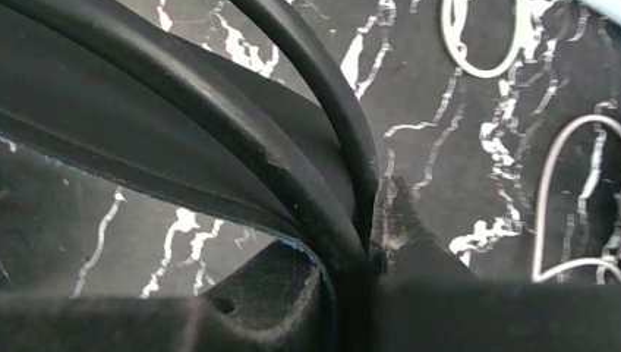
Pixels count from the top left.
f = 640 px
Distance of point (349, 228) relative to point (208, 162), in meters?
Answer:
0.024
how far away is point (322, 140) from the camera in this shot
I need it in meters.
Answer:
0.123
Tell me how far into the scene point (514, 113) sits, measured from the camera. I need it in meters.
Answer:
0.370
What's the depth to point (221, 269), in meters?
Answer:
0.293
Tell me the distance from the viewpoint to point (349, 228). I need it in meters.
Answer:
0.100
